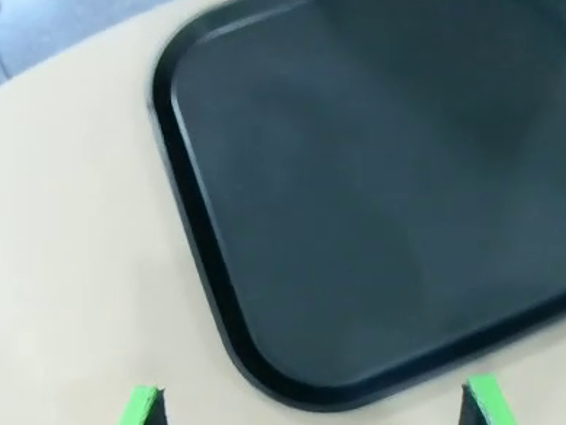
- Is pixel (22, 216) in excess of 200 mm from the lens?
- Yes
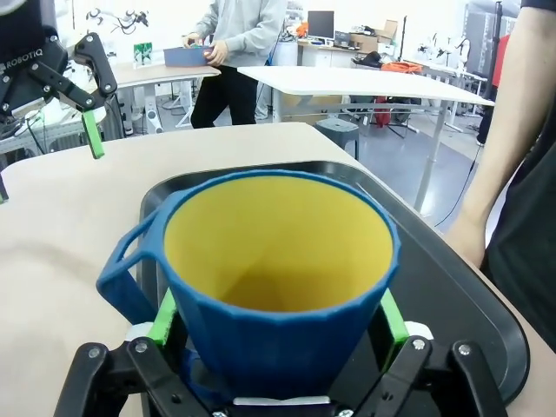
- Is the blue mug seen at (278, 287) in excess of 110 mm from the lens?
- Yes
